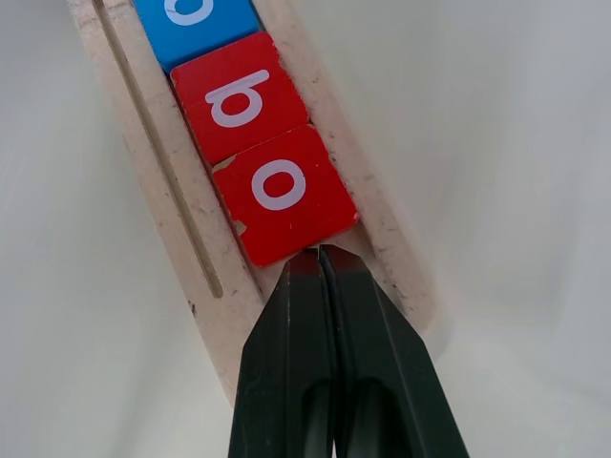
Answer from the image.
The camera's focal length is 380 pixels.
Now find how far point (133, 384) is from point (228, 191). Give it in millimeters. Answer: 64 millimeters
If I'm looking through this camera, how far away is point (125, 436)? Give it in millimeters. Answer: 107 millimeters
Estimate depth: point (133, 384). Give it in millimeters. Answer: 109 millimeters
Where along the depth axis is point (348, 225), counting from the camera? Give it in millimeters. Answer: 97 millimeters
